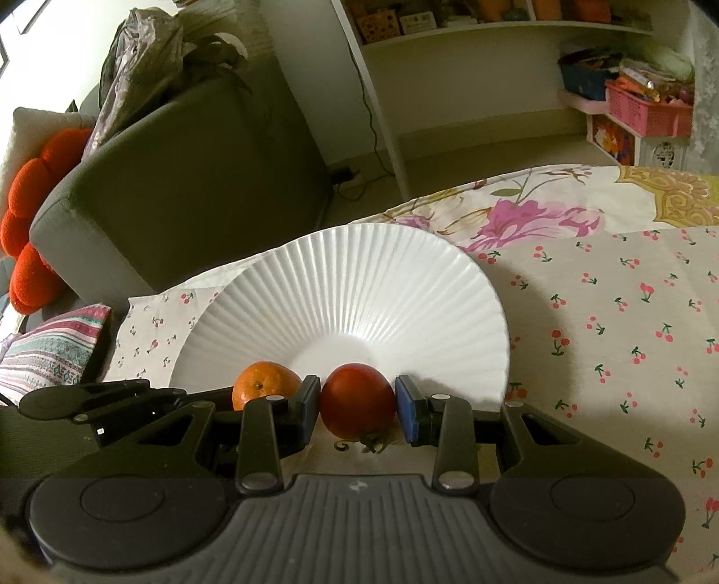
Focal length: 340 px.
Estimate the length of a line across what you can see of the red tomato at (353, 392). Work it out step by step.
Actual span ≈ 3.1 cm
Edges: (344, 365), (368, 434)
Span in pixels = √((368 - 344)² + (434 - 365)²) = 73 px
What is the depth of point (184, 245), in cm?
40.2
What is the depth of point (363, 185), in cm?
105.8
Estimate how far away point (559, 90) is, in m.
0.81
